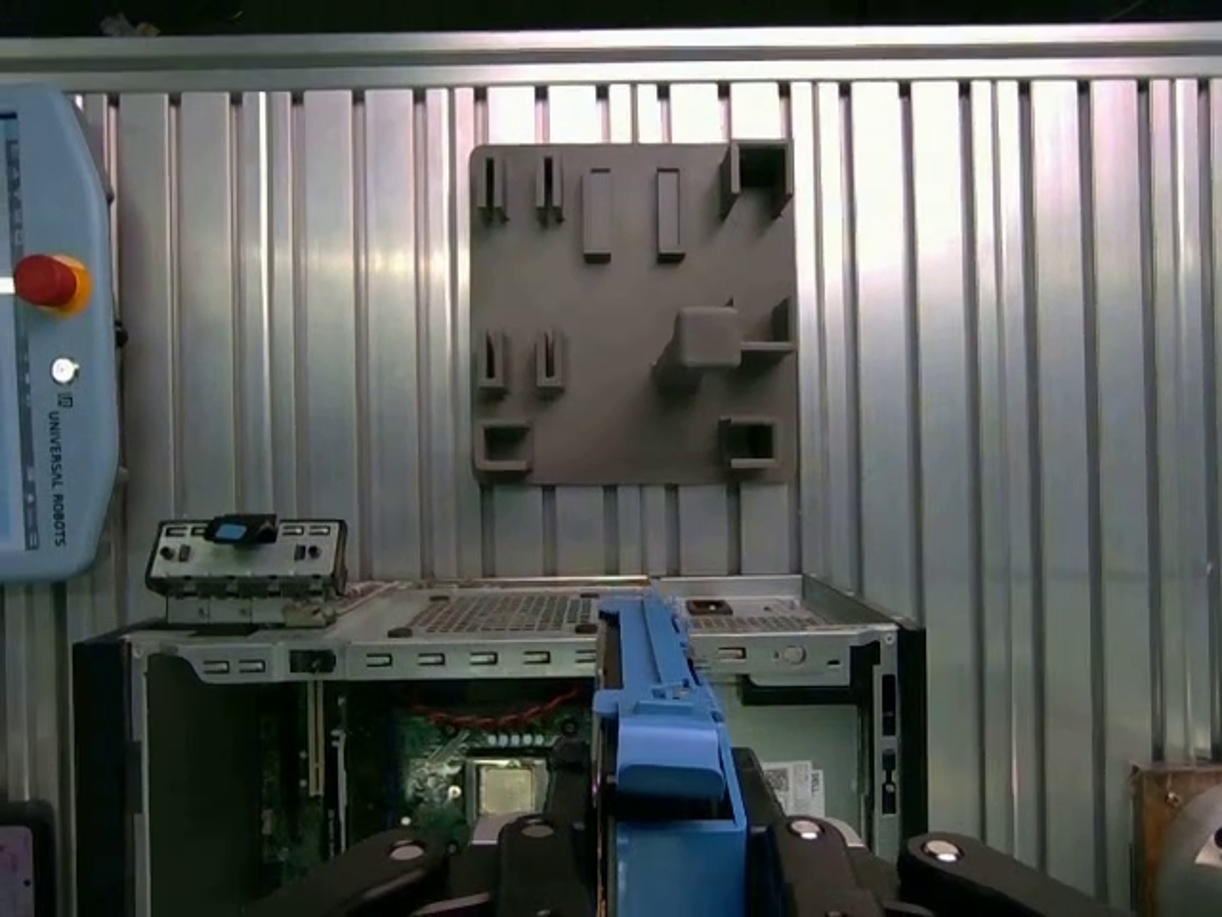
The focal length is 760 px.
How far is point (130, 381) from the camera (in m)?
0.48
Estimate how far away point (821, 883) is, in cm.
9.5
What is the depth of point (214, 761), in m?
0.40
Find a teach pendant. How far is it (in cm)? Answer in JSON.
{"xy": [50, 344], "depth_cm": 44.0}
